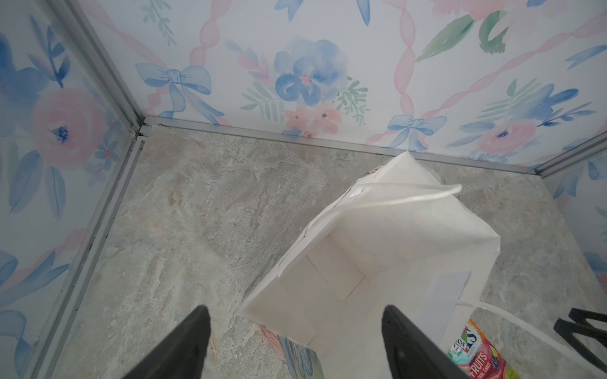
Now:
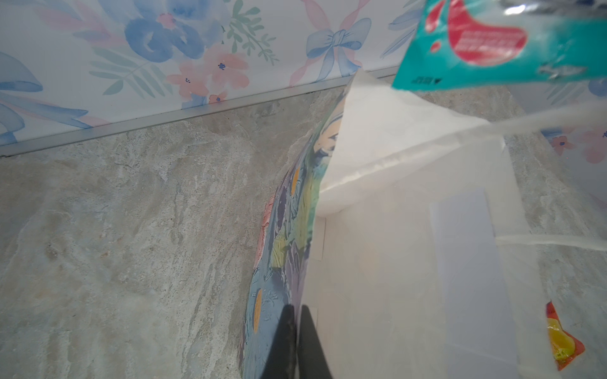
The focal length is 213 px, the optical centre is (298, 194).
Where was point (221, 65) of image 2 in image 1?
[324, 115]
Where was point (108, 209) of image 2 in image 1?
[215, 185]
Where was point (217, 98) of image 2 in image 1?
[309, 134]
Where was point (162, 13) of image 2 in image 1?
[306, 75]
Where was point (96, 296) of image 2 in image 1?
[189, 242]
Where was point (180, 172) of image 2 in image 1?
[269, 178]
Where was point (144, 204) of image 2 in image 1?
[238, 191]
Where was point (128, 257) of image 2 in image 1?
[218, 224]
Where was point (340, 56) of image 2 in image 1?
[413, 136]
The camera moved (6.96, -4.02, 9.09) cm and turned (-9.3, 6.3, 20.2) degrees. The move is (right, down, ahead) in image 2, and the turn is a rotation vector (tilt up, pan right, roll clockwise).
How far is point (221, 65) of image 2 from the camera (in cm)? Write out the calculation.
Match in image 1: (324, 115)
Lens distortion: small, but non-square pixels can throw off triangulation
Estimated depth: about 39.1 cm
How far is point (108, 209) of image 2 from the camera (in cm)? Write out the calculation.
Match in image 1: (215, 185)
Lens distortion: small
Without the rotation = (215, 185) rotated by (9.3, -6.3, -20.2) degrees = (182, 185)
Shift in x = 182 - 108 = 74 px
Pixels from centre = 182 - 298 = -116 px
Depth = (focal length * move right - pixels from centre * move ahead) / shift = (213 * 6.96 - (-116) * 9.09) / 74 = (1482.48 - (-1054.44)) / 74 = 2536.92 / 74 = 34.3 cm
